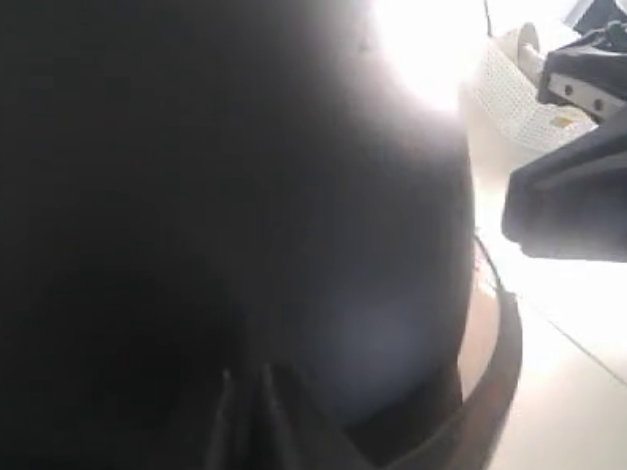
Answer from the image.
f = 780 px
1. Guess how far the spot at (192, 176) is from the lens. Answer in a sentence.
That's 11.1 centimeters.
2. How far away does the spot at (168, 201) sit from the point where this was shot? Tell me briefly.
11.0 centimeters or so.
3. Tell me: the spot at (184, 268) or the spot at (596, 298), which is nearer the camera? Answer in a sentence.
The spot at (184, 268) sits closer.
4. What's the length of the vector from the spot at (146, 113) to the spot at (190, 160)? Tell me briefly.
Best guess: 0.9 centimeters.
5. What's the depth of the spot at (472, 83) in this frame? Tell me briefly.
Depth: 130.9 centimeters.
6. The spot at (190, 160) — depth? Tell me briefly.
Close to 11.0 centimeters.
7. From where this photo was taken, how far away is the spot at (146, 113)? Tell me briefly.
About 10.6 centimeters.
